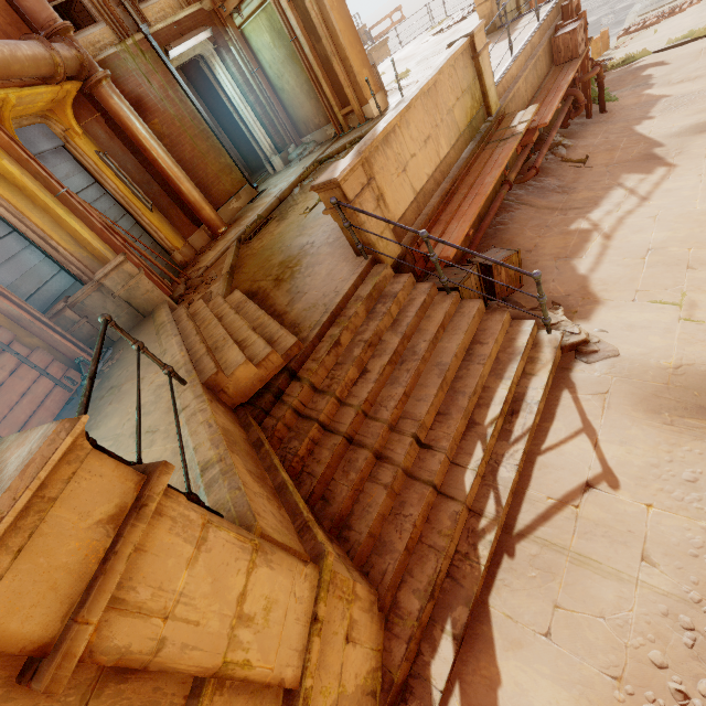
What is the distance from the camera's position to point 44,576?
46.8 inches

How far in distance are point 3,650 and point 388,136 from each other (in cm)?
597

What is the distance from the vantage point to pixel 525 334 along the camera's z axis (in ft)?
14.5

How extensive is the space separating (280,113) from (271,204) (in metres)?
4.25

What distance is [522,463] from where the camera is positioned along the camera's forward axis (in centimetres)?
370

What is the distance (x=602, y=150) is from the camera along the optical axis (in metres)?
8.70

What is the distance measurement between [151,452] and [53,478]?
2.15 m

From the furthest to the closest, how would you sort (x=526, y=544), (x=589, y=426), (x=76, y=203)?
(x=76, y=203)
(x=589, y=426)
(x=526, y=544)

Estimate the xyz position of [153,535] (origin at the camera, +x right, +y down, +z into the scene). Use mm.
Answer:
(-858, 786, 1521)

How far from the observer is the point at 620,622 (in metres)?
2.64

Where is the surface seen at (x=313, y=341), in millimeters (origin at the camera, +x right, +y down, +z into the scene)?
(-497, -147, 4477)

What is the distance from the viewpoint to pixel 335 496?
358 centimetres

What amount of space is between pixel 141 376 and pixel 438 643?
172 inches

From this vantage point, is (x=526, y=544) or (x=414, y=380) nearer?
(x=526, y=544)

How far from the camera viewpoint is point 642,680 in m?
2.40

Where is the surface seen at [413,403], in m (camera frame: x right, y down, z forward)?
(0.69, 0.58, 4.08)

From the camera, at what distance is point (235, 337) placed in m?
4.93

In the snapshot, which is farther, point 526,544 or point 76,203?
point 76,203

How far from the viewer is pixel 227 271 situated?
7652mm

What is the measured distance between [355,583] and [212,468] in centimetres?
151

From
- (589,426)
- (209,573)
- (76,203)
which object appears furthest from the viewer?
(76,203)

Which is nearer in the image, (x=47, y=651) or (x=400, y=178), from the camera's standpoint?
(x=47, y=651)

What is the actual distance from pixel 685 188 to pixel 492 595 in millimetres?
7825
